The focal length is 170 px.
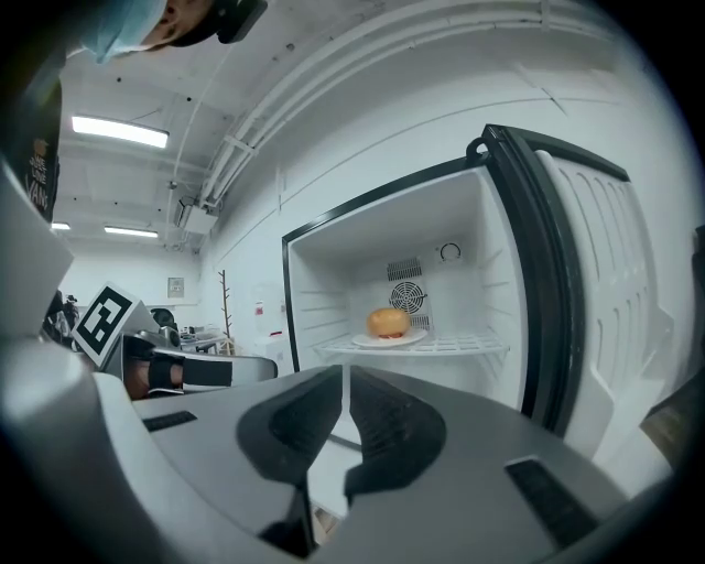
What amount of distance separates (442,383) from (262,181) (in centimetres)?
254.4

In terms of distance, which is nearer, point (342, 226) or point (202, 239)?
point (342, 226)

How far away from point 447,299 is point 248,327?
7.201ft

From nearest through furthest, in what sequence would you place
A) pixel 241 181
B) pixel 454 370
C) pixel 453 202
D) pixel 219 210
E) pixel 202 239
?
pixel 453 202 < pixel 454 370 < pixel 241 181 < pixel 219 210 < pixel 202 239

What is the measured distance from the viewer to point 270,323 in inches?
51.86

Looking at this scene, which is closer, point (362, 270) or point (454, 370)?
point (454, 370)

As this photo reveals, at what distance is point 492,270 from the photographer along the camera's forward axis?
8.36 inches

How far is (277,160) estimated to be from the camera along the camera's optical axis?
1.666m

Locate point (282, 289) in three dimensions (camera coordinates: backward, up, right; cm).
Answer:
(-145.8, -4.4, -59.1)

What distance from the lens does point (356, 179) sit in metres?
1.084

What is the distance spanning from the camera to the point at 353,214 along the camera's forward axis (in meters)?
0.262

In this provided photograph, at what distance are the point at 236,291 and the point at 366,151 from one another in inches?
90.72

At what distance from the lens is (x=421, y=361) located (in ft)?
1.260

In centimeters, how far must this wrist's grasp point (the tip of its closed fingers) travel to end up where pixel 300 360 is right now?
26.3

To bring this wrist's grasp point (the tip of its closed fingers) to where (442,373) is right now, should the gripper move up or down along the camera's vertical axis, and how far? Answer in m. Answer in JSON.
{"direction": "down", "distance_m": 0.170}

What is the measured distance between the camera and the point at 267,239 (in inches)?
66.38

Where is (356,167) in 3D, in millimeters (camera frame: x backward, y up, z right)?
(-1083, 860, 65)

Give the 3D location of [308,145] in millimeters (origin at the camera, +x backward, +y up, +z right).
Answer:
(-1373, 1395, -387)

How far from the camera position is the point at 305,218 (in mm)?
1353

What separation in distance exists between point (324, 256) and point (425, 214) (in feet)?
0.847

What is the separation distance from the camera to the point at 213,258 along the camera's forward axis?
2877 mm

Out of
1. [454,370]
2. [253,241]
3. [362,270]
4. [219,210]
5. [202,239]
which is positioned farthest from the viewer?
[202,239]

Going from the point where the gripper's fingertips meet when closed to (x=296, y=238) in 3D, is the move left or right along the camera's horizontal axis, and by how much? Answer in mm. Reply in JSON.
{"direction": "left", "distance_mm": 101}

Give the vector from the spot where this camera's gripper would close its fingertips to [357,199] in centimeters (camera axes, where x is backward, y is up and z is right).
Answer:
(-15.0, 19.2, 2.3)

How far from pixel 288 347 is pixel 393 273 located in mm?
1233

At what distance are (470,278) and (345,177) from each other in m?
1.169
